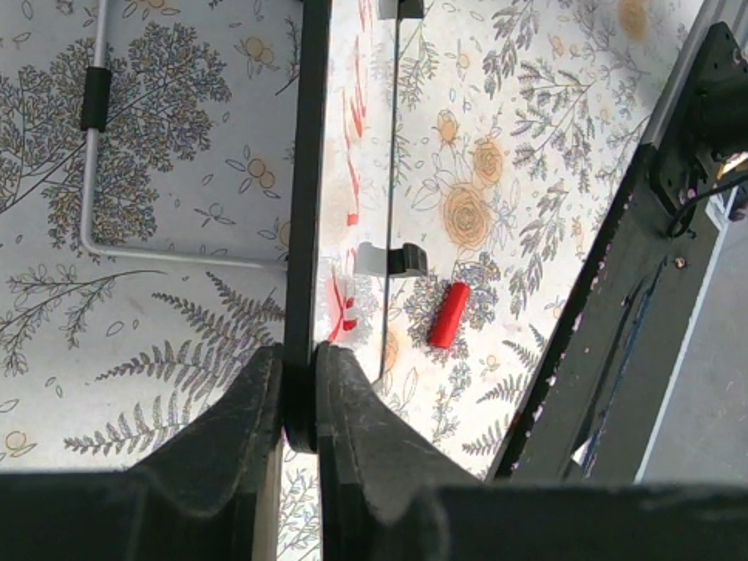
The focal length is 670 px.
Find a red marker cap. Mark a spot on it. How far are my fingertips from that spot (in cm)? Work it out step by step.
Where the fingertips would meet: pixel (307, 363), depth ≈ 14.9 cm
Red marker cap: pixel (456, 295), depth ≈ 39.2 cm
Ahead = object depth - fingertip depth = 39.2 - 14.9 = 24.3 cm
Right of the fingertips ≈ 8.4 cm
Down from the fingertips ≈ -0.9 cm
Straight-line distance = √(ahead² + right² + down²) = √(24.3² + 8.4² + (-0.9)²) = 25.7 cm
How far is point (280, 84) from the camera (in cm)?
34.0
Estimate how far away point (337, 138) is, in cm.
14.9
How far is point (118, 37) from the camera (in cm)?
29.4
